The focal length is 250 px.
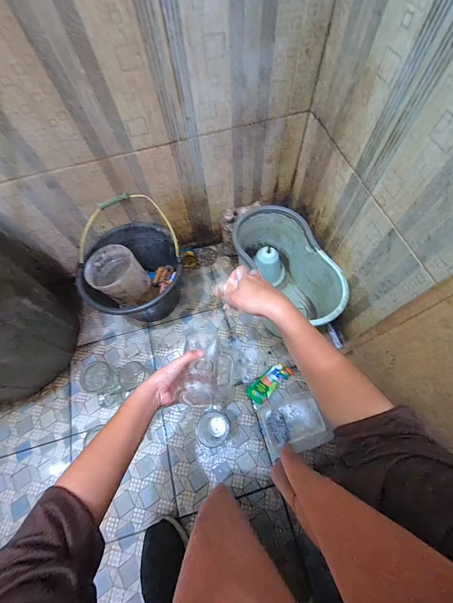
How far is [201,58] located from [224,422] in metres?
0.788

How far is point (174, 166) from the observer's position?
60.7 cm

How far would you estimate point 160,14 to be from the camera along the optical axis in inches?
14.95

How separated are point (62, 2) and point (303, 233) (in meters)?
0.616

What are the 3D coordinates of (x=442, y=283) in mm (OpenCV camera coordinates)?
(226, -19, 256)

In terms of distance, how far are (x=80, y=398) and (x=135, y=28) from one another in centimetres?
82.4

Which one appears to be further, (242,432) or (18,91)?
(242,432)

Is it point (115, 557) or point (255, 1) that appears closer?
point (255, 1)

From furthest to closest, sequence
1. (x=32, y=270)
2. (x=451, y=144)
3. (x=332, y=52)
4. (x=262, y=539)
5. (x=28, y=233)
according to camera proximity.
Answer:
(x=32, y=270), (x=28, y=233), (x=262, y=539), (x=332, y=52), (x=451, y=144)

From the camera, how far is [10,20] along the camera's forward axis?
346 millimetres

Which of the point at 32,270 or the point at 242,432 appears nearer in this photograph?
the point at 242,432

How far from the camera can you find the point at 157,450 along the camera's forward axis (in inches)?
25.08

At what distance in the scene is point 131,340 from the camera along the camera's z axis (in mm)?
767

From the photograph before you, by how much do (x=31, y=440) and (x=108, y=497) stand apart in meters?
0.540

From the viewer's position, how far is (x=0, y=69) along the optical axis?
38.3cm

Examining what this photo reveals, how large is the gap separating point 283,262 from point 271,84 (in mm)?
484

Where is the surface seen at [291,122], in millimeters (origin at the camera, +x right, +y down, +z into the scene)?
(157, -431, 590)

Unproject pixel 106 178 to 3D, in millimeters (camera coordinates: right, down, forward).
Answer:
(-283, -291, 580)

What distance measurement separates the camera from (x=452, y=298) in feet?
0.813

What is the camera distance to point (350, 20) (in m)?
0.404

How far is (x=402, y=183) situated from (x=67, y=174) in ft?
2.176

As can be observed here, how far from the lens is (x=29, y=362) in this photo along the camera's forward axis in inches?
23.99

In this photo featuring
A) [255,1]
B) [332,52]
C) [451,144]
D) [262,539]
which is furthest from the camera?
[262,539]
